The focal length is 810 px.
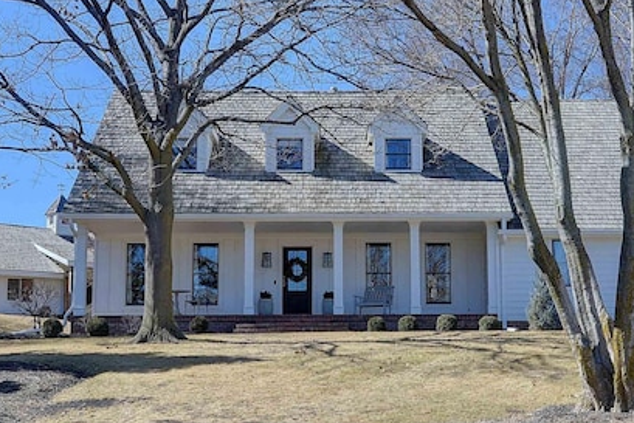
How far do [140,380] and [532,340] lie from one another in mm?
6865

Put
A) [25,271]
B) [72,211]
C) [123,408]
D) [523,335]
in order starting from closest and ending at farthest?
[123,408], [523,335], [72,211], [25,271]

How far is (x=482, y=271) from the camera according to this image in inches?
846

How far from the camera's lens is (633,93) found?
854 centimetres

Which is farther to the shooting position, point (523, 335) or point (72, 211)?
point (72, 211)

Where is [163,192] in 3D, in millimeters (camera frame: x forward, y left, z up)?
(16685, 3095, 374)

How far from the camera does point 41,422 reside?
32.5ft

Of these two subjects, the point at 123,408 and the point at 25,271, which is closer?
the point at 123,408

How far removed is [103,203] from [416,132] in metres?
8.16

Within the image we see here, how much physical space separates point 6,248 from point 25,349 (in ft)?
79.0

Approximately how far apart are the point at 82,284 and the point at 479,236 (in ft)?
34.0

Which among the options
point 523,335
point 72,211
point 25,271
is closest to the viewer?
point 523,335

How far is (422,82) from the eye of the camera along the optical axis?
1181 cm

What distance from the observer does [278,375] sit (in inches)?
472

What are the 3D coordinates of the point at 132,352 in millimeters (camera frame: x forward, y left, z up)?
(14574, 3253, -2498)

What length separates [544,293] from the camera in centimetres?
1754

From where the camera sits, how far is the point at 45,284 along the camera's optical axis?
38.8 metres

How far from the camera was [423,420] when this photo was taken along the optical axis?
29.9 feet

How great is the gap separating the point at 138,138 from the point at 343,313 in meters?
7.10

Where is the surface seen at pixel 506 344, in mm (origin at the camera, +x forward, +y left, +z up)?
(13687, -3232, -2279)

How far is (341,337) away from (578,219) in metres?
7.57

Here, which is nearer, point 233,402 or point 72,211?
point 233,402

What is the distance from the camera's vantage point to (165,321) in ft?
53.2
